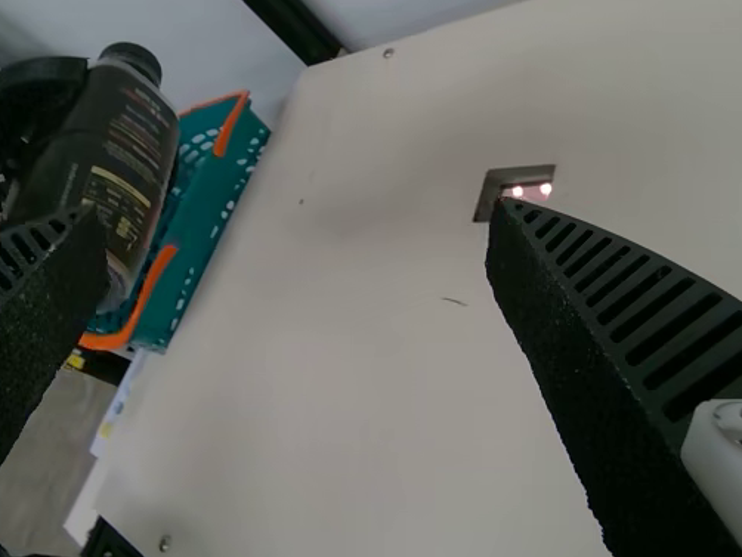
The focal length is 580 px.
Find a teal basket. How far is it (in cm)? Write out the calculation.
Position in the image: (216, 166)
Endpoints: (129, 344), (238, 93)
Size in pixels = √((238 - 129)² + (344 - 93)²) = 274 px
True size ≈ 37.3 cm
Distance from the camera = focal length · true size / size in pixels = 580 · 37.3 / 274 = 79.0 cm
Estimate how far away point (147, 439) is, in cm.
62.0
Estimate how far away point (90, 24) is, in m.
1.037
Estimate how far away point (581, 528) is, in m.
0.315
